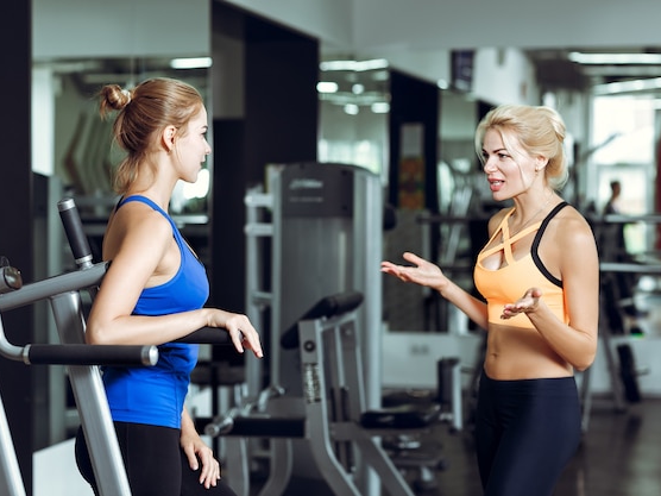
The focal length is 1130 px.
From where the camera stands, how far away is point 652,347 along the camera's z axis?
8.28 meters

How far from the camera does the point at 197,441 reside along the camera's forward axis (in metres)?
2.35

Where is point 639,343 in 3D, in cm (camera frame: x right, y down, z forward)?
(227, 70, 830)

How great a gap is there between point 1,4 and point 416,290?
211 inches

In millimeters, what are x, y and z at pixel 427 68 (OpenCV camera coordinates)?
(720, -1335, 8374)

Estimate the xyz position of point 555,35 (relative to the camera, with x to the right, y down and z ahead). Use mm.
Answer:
(1588, -1500, 7945)

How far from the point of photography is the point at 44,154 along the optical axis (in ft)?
15.0

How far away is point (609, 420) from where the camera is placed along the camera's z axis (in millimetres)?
7350

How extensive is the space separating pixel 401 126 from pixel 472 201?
2.59 ft

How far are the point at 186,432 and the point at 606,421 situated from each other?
542 centimetres

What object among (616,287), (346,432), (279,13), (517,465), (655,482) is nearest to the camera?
(517,465)

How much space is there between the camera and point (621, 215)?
7.51 metres

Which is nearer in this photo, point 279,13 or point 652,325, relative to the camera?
point 279,13

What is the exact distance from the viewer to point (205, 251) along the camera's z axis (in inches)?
240

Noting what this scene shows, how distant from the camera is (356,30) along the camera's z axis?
8.20 m

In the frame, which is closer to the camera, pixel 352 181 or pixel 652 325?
pixel 352 181

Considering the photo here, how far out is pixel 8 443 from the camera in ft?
6.19

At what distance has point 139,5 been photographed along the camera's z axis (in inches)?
215

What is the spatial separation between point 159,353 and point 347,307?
2.33 metres

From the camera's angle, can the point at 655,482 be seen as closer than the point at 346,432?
No

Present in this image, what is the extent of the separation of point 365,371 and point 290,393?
13.8 inches

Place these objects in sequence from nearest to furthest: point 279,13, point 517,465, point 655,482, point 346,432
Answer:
point 517,465 < point 346,432 < point 655,482 < point 279,13
